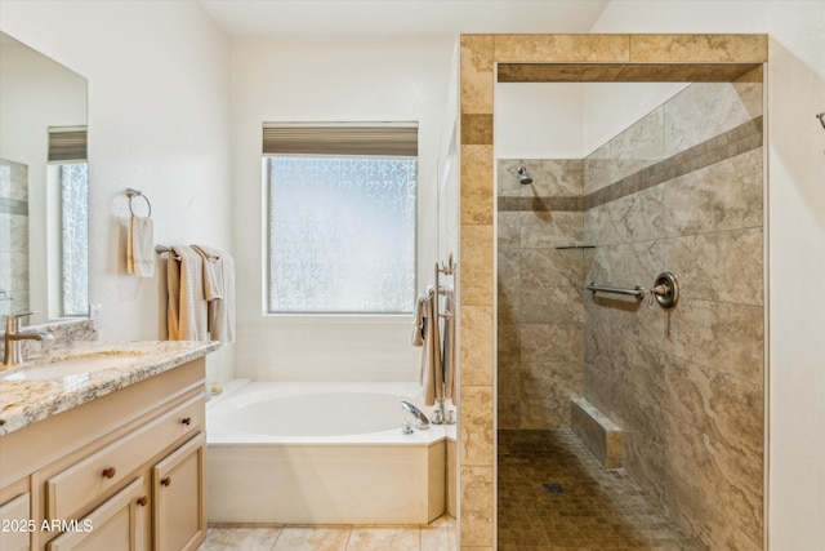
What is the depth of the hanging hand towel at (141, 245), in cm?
184.8
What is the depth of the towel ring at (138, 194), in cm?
189.3
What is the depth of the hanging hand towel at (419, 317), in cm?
213.3
